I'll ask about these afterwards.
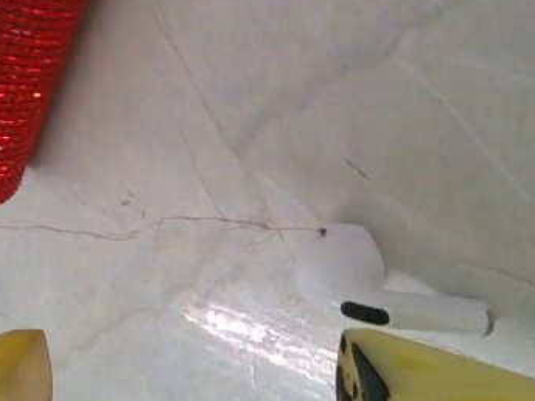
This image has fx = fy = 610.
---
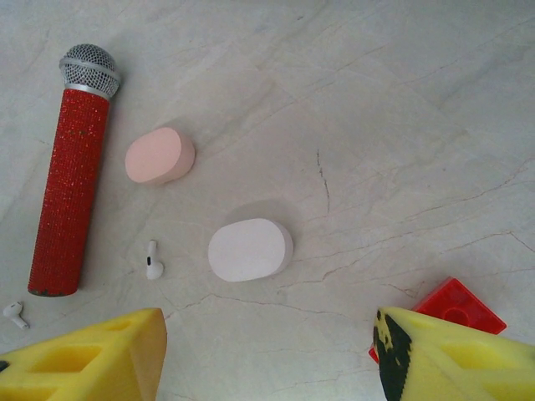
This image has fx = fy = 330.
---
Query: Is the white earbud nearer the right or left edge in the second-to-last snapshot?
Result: Right.
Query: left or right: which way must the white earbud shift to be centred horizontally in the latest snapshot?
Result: Right.
